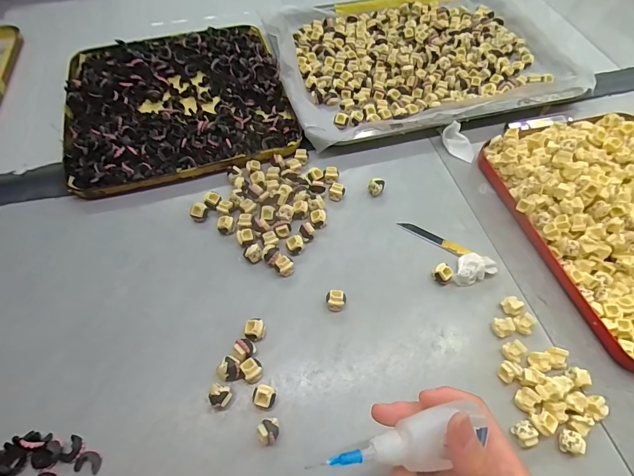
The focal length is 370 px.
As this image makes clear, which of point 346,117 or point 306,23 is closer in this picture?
point 346,117

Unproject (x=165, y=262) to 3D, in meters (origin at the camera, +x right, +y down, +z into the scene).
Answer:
(-0.138, 0.022, 0.332)

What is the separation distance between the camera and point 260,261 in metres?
0.329

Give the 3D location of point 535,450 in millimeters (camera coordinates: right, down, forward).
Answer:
(153, 149, 257)

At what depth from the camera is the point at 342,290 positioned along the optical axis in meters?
0.314

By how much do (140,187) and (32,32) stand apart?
351 millimetres

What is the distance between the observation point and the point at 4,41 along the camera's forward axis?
458mm

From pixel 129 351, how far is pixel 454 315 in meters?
0.269

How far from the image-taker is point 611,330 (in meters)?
0.289

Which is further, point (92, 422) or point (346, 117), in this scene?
point (346, 117)

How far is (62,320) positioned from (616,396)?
440 mm

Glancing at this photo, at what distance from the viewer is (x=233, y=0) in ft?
1.866

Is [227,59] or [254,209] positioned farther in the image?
[227,59]

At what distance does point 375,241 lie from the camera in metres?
0.344

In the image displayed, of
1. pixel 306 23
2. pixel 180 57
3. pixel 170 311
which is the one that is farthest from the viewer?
pixel 306 23

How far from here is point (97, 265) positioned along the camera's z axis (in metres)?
0.324

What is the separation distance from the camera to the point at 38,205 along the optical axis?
363 millimetres

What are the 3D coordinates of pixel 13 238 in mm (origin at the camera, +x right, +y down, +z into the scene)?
(-276, 0, 334)

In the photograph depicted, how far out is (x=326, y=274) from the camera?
32.2 centimetres

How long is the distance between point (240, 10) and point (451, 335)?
54.5cm

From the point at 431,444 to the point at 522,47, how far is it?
0.506 m

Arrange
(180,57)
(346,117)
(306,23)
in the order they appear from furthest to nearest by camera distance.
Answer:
1. (306,23)
2. (180,57)
3. (346,117)

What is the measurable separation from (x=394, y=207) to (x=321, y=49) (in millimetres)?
252
